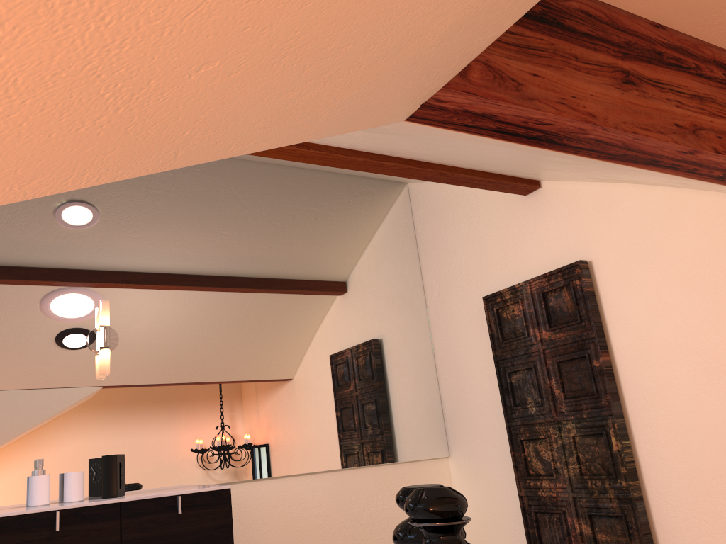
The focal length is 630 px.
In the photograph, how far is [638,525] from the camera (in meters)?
2.40

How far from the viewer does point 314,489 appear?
10.1ft

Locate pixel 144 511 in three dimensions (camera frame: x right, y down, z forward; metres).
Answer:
(-0.81, 0.80, 2.34)

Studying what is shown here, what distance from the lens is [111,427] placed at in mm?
2692

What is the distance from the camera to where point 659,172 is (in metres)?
1.63

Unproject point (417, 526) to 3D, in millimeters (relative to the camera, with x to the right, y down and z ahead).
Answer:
(104, 442, 1208)

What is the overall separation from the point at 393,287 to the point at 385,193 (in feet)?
2.01

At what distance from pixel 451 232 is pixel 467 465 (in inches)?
50.4

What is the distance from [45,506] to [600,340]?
7.37ft

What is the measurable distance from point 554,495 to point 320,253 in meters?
1.70

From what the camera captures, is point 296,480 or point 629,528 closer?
point 629,528

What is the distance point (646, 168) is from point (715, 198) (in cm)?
83

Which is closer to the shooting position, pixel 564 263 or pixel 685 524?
pixel 685 524

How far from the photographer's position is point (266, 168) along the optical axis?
3476mm

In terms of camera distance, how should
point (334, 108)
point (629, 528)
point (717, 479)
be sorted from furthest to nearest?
point (629, 528) → point (717, 479) → point (334, 108)

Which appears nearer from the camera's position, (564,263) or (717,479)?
(717,479)

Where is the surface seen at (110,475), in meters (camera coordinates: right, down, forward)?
(-0.98, 0.70, 2.45)

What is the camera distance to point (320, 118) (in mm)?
861

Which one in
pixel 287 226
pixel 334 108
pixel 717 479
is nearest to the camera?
pixel 334 108

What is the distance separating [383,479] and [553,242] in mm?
1477

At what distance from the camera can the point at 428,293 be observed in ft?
12.1

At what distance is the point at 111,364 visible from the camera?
2761 mm

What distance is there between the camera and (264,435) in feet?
9.88
